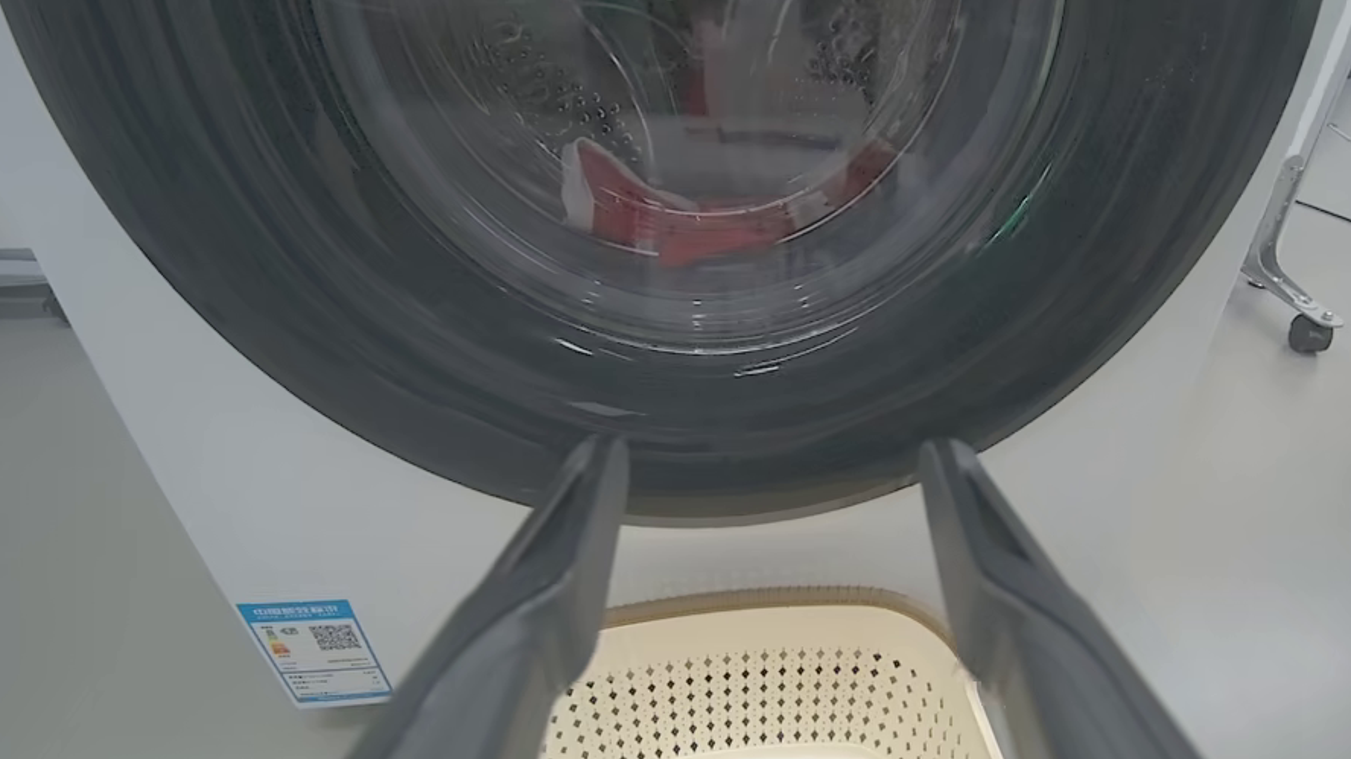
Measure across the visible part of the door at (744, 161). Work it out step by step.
Actual span ≈ 43.3 cm
Endpoints: (78, 161), (1257, 161)
Span in the image = 1257 - 78 = 1179 px
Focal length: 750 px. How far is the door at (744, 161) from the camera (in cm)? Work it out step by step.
Depth = focal length · actual span / span in the image = 750 · 43.3 / 1179 = 27.5 cm
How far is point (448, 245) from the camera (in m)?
0.330
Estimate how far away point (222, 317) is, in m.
0.295
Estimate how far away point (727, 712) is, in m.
0.454
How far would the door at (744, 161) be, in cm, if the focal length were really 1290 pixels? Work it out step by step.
Depth = focal length · actual span / span in the image = 1290 · 43.3 / 1179 = 47.4 cm
